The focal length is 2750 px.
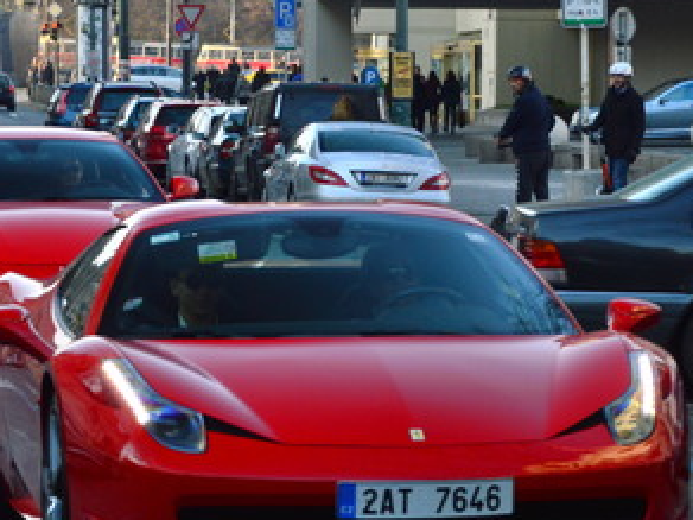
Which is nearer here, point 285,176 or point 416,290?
point 416,290

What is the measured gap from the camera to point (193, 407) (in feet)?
25.8

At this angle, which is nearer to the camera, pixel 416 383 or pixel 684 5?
pixel 416 383

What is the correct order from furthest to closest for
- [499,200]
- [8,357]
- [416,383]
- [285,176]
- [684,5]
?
[684,5] → [499,200] → [285,176] → [8,357] → [416,383]

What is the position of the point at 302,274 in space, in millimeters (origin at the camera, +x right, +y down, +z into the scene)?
(-142, 46, 8916)

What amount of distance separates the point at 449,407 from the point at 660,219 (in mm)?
7656

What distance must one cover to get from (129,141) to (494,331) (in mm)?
40512

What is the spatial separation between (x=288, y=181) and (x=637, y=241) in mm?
17978

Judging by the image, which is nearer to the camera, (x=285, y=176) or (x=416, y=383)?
(x=416, y=383)

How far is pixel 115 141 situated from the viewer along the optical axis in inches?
706

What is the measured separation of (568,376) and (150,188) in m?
9.55

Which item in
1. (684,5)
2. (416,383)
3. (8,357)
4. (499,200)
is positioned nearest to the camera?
(416,383)

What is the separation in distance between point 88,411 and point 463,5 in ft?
194

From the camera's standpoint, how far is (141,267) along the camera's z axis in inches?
353

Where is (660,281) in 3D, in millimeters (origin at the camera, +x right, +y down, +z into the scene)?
(1752, 119, 15253)

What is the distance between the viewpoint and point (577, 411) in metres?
7.97

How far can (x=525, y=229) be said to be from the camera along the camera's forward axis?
1566cm

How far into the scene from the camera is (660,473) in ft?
26.1

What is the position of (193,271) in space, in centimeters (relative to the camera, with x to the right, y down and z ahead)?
(-50, 4, 892)

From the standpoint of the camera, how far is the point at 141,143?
153 ft

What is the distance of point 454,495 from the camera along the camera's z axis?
25.2 ft

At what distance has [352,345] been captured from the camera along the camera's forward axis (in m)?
8.36

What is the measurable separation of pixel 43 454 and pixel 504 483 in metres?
1.73
